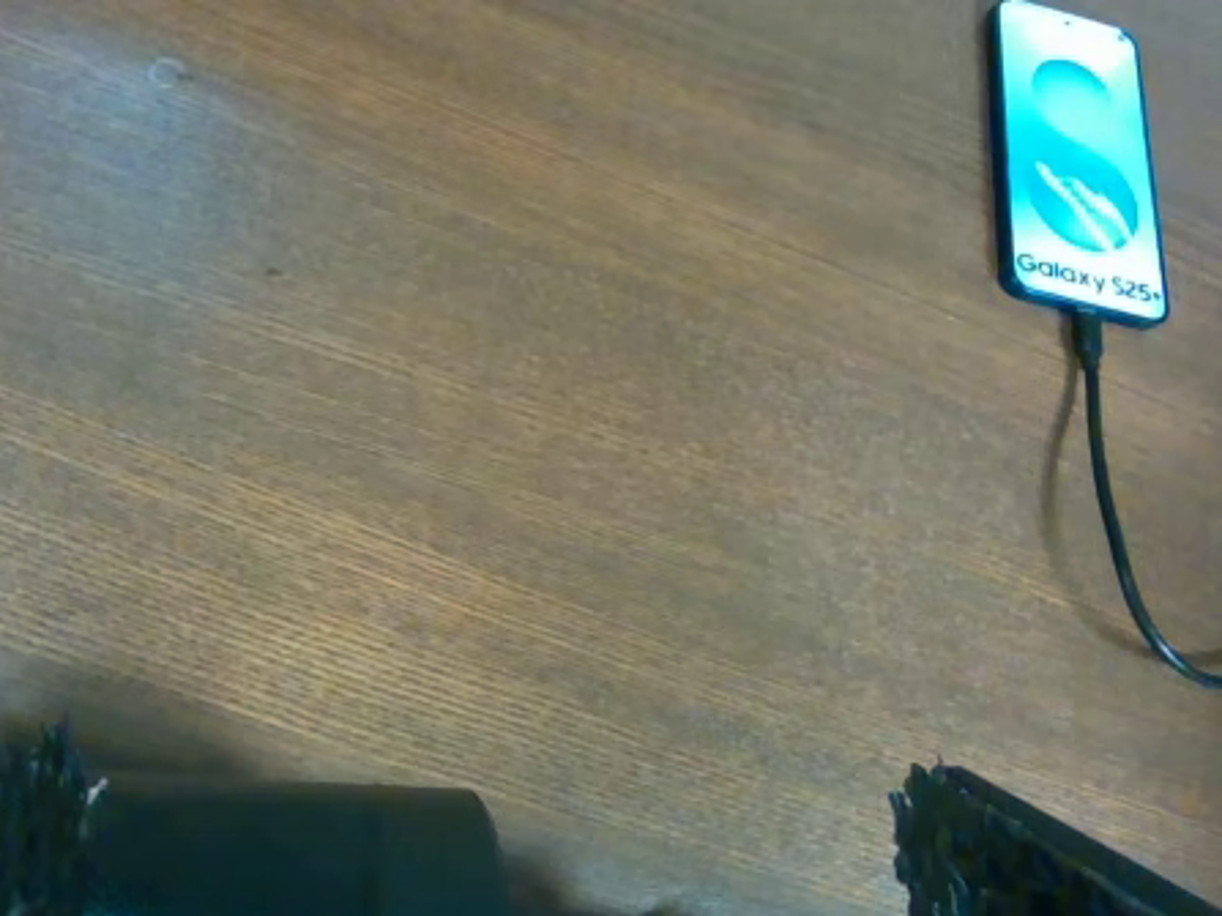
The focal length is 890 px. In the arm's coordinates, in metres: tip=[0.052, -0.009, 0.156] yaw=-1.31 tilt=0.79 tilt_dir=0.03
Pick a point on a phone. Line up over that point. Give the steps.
Phone: pixel (1081, 222)
Spot straight below the gripper: (369, 787)
Offset right in the image ≈ 0.290 m
Offset up in the image ≈ 0.231 m
Image right, in the arm's axes = (cos(yaw), sin(yaw)) = (cos(-1.31), sin(-1.31)) = (0.258, -0.966)
Image up, in the arm's axes = (-sin(yaw), cos(yaw)) = (0.966, 0.258)
Move = offset right · image right + offset up · image up = 0.290 · (0.258, -0.966) + 0.231 · (0.966, 0.258) = (0.298, -0.221) m
Target = tip + move = (0.052, -0.009) + (0.298, -0.221) = (0.350, -0.230) m
Distance to move = √(0.298² + (-0.221)²) = 0.371 m
Lined up to begin with (within 0.02 m)? 0.371 ≥ 0.02, so no
